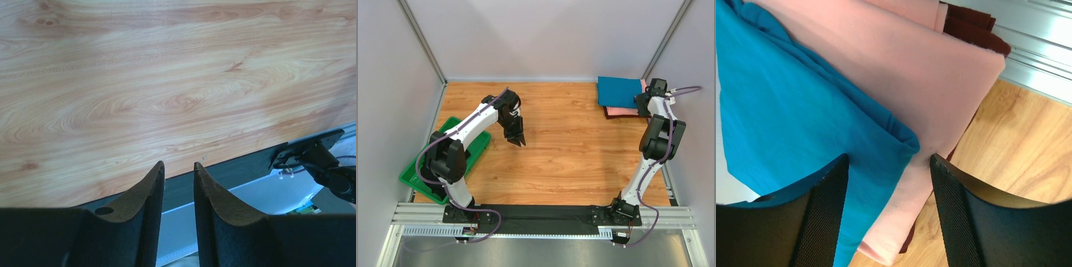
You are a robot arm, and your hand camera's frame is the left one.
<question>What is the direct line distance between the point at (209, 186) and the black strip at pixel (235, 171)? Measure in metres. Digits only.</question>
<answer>0.391</answer>
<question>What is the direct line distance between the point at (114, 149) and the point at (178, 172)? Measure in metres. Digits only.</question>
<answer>0.139</answer>
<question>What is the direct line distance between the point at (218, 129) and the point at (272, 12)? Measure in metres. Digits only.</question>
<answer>0.169</answer>
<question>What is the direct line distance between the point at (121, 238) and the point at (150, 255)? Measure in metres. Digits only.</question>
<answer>0.036</answer>
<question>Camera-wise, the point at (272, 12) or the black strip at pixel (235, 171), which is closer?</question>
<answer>point at (272, 12)</answer>
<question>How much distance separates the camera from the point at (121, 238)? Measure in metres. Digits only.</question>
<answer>0.047</answer>
